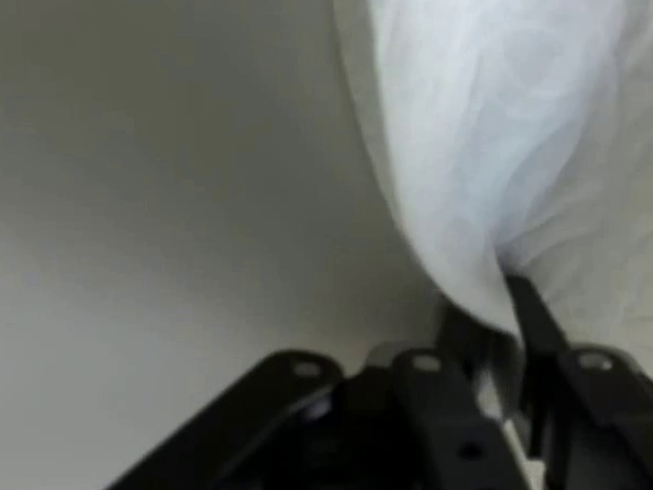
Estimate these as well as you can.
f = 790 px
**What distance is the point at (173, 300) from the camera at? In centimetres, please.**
About 15.3 centimetres.

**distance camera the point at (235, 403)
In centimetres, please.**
About 11.5 centimetres.

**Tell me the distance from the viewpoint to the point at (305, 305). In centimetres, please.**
About 15.9 centimetres.

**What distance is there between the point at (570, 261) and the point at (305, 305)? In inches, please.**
About 2.3 inches.

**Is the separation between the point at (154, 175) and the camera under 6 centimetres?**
No.

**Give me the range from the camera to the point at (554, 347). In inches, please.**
About 5.4 inches.

